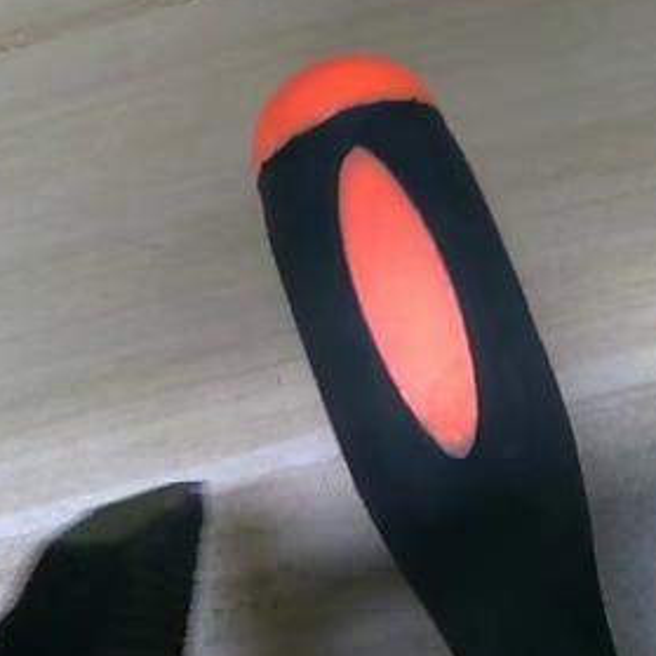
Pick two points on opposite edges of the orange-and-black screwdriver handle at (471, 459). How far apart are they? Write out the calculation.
True size ≈ 2.3 cm
Edge pixels: (364, 501), (568, 423)
Apparent size = √((568 − 364)² + (501 − 423)²) = 218 px
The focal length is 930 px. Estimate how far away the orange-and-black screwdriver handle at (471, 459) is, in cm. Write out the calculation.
Distance from the camera = focal length × true size / apparent size = 930 × 2.3 / 218 = 9.8 cm
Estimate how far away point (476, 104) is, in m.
0.120
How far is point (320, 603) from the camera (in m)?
0.109
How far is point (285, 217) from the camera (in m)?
0.102
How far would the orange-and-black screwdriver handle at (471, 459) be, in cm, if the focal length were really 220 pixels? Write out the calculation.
Distance from the camera = focal length × true size / apparent size = 220 × 2.3 / 218 = 2.3 cm
